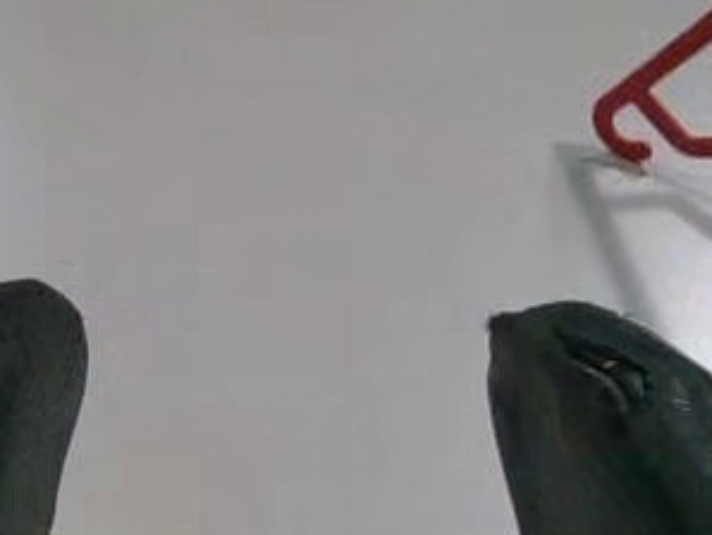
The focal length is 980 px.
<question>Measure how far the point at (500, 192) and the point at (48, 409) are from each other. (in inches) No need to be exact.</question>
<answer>10 inches</answer>
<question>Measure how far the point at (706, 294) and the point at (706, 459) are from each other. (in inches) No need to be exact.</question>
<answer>8 inches</answer>
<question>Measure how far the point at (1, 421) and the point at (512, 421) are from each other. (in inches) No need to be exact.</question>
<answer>2 inches</answer>
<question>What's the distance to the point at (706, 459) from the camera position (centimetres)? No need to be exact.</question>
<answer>7 centimetres</answer>
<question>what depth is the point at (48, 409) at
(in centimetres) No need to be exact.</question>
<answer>8 centimetres</answer>
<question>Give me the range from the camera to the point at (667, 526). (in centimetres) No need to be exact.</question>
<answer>7 centimetres</answer>
